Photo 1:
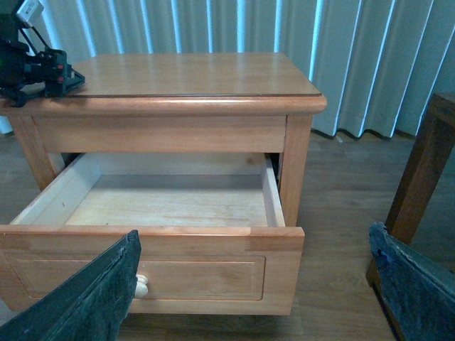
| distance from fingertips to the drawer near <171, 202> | 42.8 centimetres |
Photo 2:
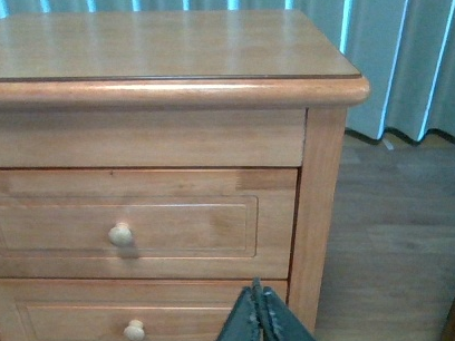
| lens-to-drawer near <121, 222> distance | 48.0 centimetres |
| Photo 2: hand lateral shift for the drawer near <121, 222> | Left 10.5 centimetres |
